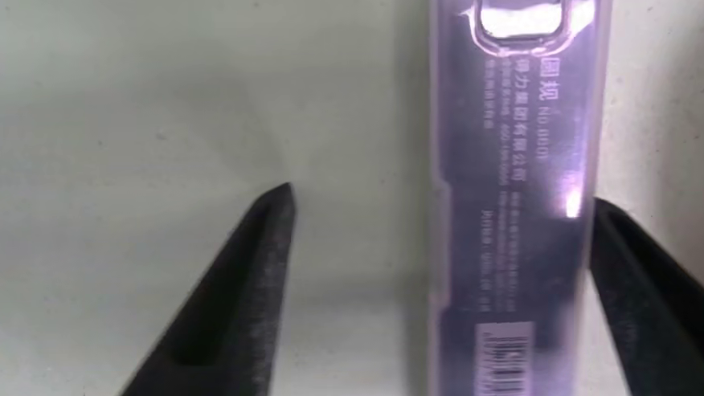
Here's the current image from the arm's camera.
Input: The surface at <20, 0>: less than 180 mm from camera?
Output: Yes
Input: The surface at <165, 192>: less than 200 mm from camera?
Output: Yes
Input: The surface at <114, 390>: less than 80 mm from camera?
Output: No
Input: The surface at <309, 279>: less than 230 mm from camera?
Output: Yes
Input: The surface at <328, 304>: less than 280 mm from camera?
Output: Yes
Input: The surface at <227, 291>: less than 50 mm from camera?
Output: No
